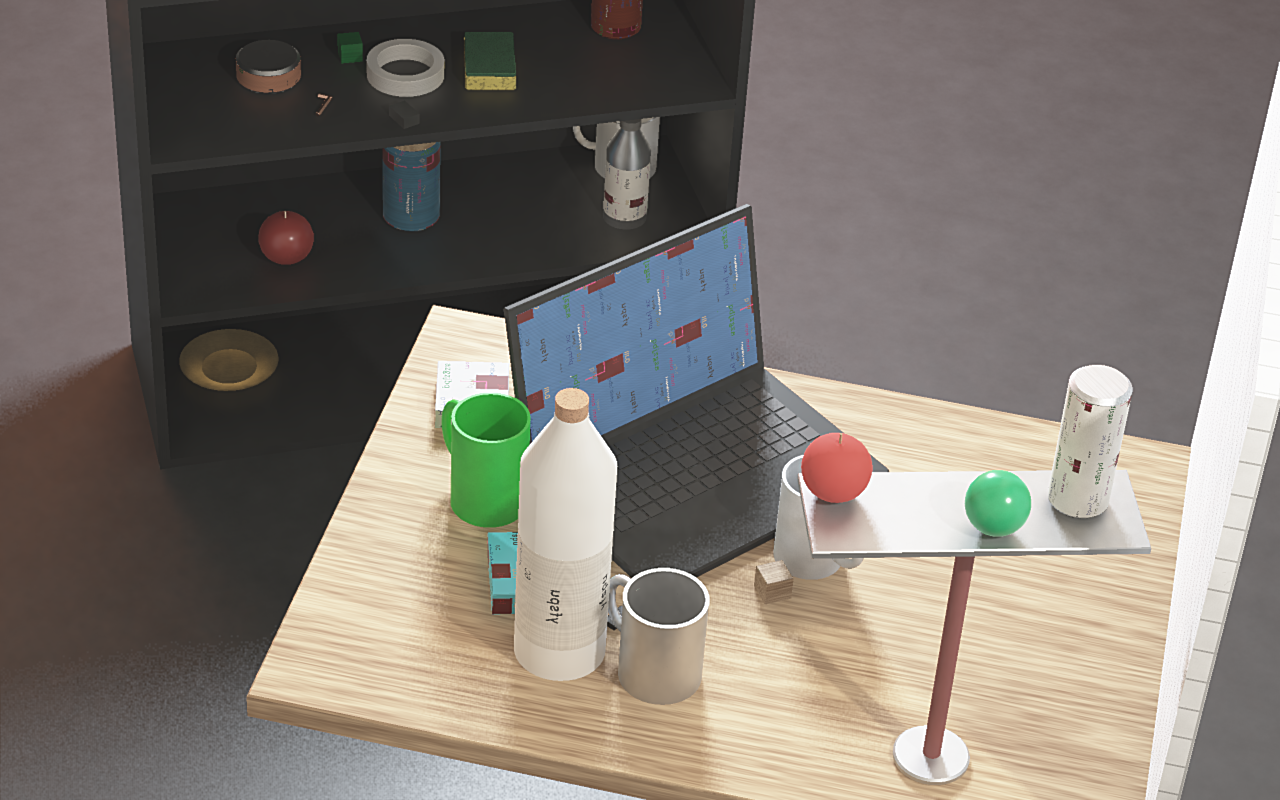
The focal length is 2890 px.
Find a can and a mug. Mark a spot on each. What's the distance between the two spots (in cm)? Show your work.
Can: at (1089, 441), depth ≈ 243.0 cm
Mug: at (660, 634), depth ≈ 266.5 cm
Difference in the image plane ≈ 40.2 cm
Depth difference = 266.5 - 243.0 = 23.5 cm
Straight-line distance = sqrt(difference in the image plane^2 + depth difference^2) = sqrt(40.2^2 + 23.5^2) = 46.6 cm
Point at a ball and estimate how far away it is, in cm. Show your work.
Pixel: (998, 503)
Edges: (968, 488), (1027, 517)
Apparent size = sqrt((1027 - 968)^2 + (517 - 488)^2) = 66 px
True size ≈ 5.5 cm
Distance from the camera = focal length * true size / apparent size = 2890 * 5.5 / 66 = 240.8 cm
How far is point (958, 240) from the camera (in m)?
4.520
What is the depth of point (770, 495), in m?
2.943
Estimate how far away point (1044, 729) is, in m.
2.725
